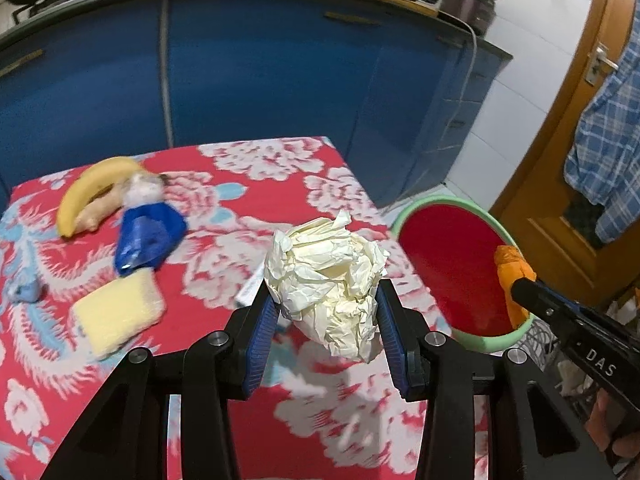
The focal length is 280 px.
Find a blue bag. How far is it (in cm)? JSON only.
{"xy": [148, 233], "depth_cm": 21.9}
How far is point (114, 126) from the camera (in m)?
0.36
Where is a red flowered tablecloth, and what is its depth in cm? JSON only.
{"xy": [245, 184], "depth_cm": 33.7}
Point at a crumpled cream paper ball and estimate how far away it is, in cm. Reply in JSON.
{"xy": [324, 274], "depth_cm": 10.4}
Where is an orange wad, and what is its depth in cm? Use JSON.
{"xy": [508, 270], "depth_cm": 17.5}
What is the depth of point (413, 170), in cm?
108.4
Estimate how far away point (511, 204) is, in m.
1.06
